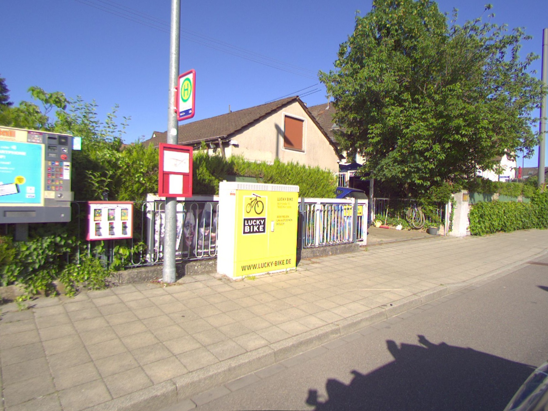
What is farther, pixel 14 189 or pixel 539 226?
pixel 539 226

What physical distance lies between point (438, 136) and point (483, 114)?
1.93 meters

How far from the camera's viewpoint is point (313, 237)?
8.01 m

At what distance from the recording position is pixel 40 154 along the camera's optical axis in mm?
3936

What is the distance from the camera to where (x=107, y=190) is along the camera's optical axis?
491cm

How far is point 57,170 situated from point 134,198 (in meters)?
1.33

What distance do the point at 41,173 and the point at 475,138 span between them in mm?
12563

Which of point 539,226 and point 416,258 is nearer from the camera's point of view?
point 416,258

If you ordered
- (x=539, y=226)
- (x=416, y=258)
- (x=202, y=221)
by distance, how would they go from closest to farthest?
(x=202, y=221)
(x=416, y=258)
(x=539, y=226)

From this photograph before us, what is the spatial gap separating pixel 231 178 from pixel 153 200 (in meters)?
1.72

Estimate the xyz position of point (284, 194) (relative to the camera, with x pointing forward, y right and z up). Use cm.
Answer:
(603, 18, 19)

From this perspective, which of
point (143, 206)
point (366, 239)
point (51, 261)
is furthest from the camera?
point (366, 239)

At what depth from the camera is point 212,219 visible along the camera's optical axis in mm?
6101

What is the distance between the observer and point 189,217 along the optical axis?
577 centimetres

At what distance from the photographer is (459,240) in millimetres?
11293

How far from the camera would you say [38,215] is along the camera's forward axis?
391 cm

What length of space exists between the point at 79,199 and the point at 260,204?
8.67 feet

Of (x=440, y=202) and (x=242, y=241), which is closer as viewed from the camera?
(x=242, y=241)

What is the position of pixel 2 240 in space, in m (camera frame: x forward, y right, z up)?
(3.88, -3.10, -0.39)

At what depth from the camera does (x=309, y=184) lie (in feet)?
25.6

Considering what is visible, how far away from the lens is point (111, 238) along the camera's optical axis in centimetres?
486

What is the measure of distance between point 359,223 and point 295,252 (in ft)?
13.6

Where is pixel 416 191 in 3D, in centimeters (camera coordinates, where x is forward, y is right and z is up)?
(1378, 577, 53)
